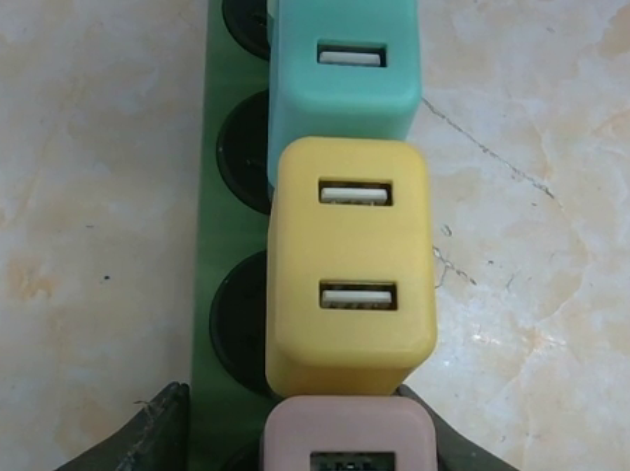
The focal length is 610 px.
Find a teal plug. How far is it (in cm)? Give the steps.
Pixel: (347, 27)
Edge pixels: (271, 85), (420, 85)
Size in the image = 420 - 271 = 149 px
True size ≈ 2.5 cm
Depth = focal length * true size / size in the image = 610 * 2.5 / 149 = 10.2 cm
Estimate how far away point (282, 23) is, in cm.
10.6
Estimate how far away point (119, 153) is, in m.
0.183
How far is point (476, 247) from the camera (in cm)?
18.2
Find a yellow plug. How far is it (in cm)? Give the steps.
Pixel: (351, 293)
Edge pixels: (350, 139), (350, 394)
Size in the image = 394 - 139 = 255 px
True size ≈ 4.2 cm
Depth = focal length * true size / size in the image = 610 * 4.2 / 255 = 10.0 cm
